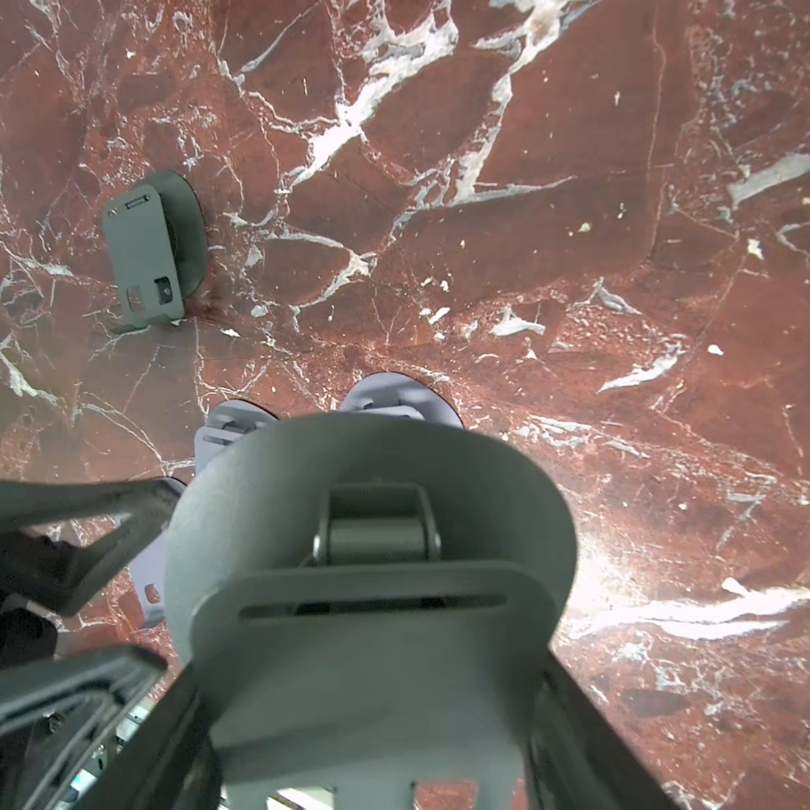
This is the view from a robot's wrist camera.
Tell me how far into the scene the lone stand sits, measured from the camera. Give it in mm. About 299 mm from the camera.
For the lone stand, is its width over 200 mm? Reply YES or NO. NO
